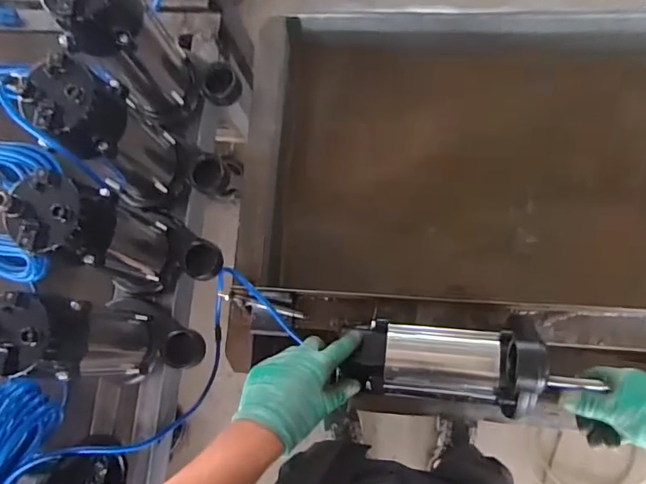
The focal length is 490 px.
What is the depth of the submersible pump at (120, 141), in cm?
61.3
